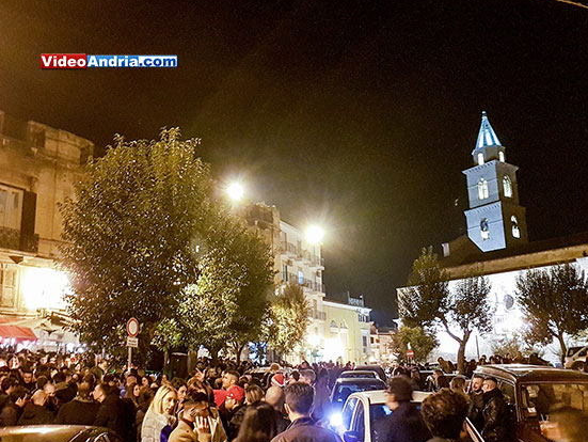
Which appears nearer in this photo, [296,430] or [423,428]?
[296,430]

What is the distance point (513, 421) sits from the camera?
309 inches

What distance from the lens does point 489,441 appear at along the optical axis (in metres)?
7.83

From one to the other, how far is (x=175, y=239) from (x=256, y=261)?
33.4 feet

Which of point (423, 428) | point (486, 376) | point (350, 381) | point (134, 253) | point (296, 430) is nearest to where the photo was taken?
point (296, 430)

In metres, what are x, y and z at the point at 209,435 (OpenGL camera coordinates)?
(-0.79, -2.00, -4.95)

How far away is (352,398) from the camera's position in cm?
839

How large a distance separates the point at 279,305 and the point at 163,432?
33988mm

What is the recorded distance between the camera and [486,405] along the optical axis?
26.3ft

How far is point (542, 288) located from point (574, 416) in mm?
37788

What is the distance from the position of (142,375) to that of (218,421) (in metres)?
8.21

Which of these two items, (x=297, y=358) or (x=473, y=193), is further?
(x=473, y=193)

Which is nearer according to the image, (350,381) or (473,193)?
(350,381)

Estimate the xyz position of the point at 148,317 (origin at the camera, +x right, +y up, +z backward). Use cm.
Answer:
(-471, -313, -1717)

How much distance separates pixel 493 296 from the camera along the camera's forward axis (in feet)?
181

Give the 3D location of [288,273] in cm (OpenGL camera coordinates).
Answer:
(-54, -501, -5089)

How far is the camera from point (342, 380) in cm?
1368

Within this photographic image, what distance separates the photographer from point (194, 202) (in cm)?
1840

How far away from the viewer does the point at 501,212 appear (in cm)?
7116

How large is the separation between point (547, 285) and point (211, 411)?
3920 centimetres

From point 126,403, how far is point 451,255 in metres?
68.1

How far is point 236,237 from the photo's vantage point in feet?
86.3

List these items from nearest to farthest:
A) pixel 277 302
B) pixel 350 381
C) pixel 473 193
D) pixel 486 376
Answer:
pixel 486 376
pixel 350 381
pixel 277 302
pixel 473 193
